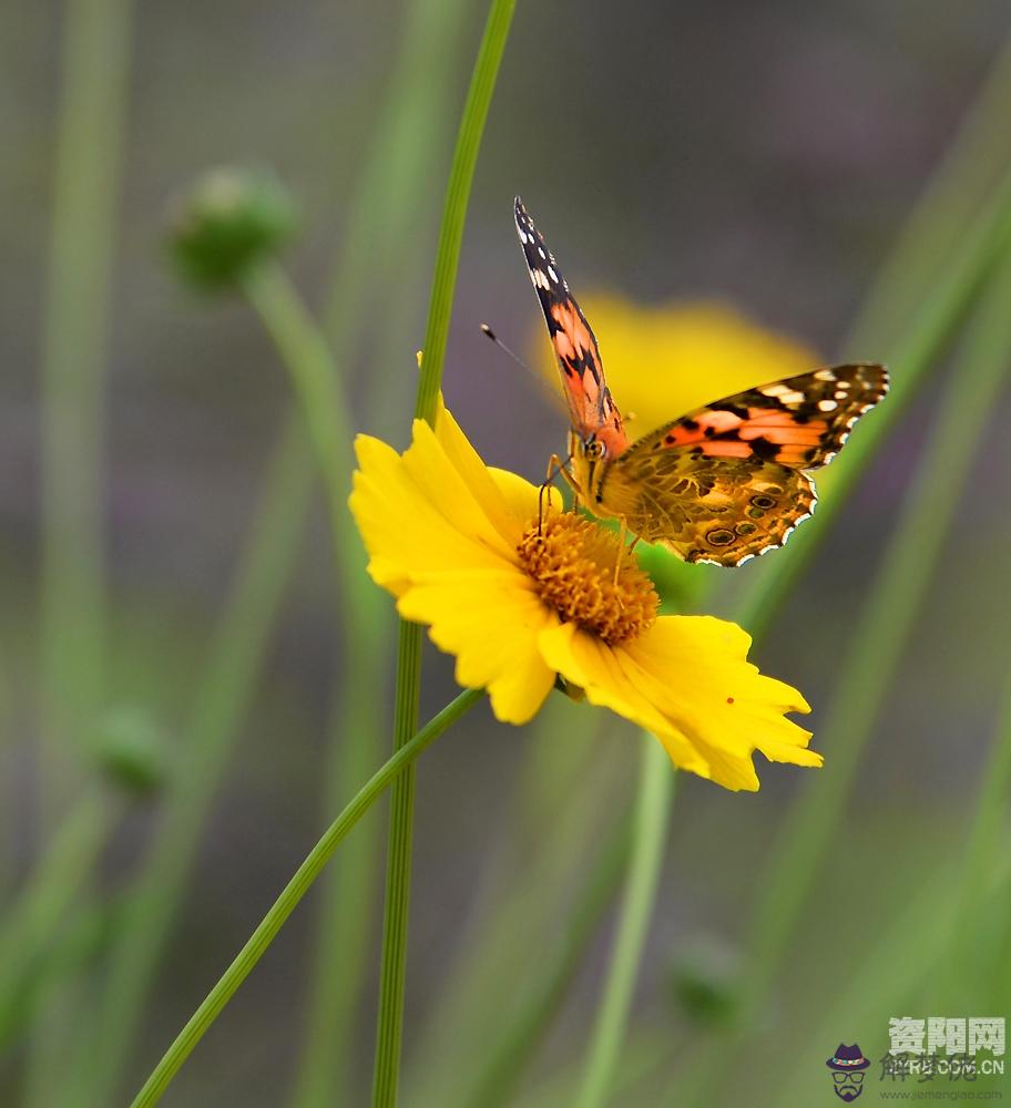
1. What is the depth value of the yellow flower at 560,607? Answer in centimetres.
17.8
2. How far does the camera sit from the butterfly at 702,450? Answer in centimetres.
19.5
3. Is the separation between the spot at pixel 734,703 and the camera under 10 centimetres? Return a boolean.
false
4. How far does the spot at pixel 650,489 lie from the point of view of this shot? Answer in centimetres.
19.5
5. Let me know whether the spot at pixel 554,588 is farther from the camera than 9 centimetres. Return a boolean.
true
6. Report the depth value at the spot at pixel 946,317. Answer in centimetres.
19.7
